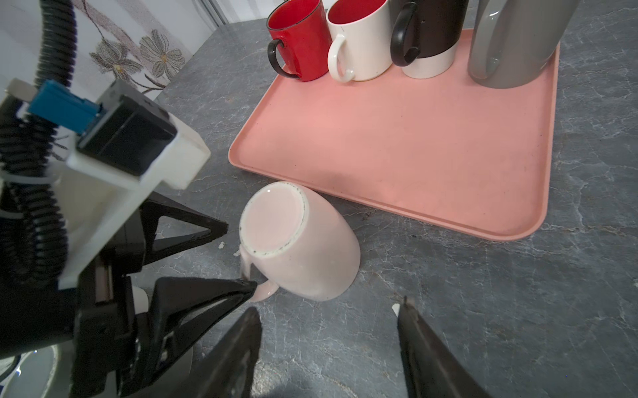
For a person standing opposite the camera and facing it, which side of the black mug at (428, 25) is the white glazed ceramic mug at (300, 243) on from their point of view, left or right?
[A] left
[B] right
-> [B] right
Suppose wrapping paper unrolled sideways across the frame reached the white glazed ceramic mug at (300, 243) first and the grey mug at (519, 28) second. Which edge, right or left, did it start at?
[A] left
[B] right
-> [A] left
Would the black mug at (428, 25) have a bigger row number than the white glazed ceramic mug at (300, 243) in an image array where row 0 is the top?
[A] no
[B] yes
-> [A] no
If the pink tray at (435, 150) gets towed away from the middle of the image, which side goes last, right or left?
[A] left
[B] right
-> [A] left
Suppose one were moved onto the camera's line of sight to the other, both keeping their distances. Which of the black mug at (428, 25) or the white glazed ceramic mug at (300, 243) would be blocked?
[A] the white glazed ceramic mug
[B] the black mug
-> [B] the black mug
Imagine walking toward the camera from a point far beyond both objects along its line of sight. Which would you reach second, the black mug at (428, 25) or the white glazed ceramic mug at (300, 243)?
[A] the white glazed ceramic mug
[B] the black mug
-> [A] the white glazed ceramic mug
